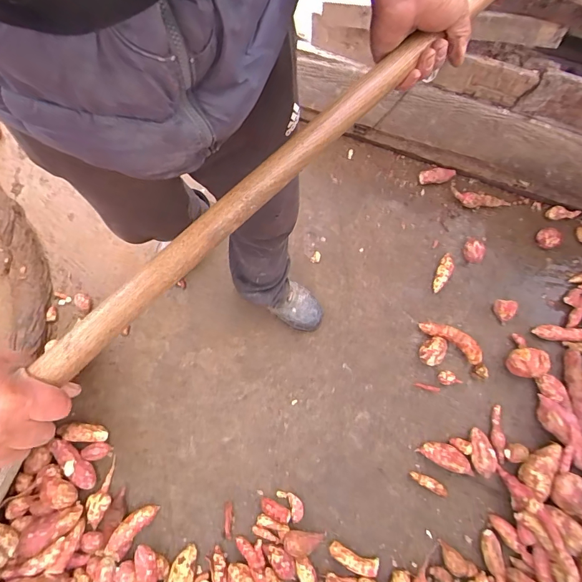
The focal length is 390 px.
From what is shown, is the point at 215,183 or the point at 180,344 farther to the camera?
the point at 180,344

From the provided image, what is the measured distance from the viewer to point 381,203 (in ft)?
4.366

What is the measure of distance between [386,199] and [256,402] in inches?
31.00

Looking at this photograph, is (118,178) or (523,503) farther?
(523,503)

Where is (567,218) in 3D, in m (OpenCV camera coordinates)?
(0.908, -0.238, 1.295)

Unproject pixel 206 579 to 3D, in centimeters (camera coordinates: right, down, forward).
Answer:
(-23.1, 78.4, 106.6)

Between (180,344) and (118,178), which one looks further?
(180,344)

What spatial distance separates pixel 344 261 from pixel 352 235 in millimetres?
110

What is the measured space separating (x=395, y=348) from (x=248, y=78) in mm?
999

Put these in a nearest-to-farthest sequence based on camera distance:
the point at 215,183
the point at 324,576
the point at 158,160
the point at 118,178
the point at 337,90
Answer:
the point at 158,160 < the point at 118,178 < the point at 215,183 < the point at 324,576 < the point at 337,90

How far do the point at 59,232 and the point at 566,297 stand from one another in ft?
5.451

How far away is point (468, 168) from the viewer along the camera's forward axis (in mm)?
1280

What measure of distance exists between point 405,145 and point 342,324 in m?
0.647

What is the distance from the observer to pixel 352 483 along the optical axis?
3.814 ft

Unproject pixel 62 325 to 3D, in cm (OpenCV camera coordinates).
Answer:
(-71.7, 10.7, 123.0)

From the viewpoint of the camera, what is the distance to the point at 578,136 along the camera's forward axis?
1.103 m

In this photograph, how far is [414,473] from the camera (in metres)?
1.154

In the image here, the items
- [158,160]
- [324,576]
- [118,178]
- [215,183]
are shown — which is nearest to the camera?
[158,160]

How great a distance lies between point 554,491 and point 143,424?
118.8 cm

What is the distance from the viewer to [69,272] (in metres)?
1.269

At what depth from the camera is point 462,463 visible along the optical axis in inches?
44.14

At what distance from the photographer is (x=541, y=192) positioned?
128.0 centimetres

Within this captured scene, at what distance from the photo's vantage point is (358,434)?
3.908ft
